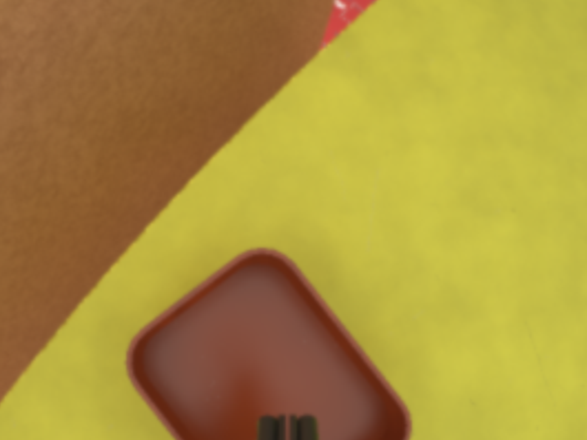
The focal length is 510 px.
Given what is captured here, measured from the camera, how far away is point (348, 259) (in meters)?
0.299

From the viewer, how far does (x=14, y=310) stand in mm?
638

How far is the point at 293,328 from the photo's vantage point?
0.928 ft

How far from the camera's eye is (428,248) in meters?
0.307

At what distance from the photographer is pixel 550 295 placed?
1.018ft

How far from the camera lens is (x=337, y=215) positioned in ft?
1.001

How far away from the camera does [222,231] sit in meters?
0.295
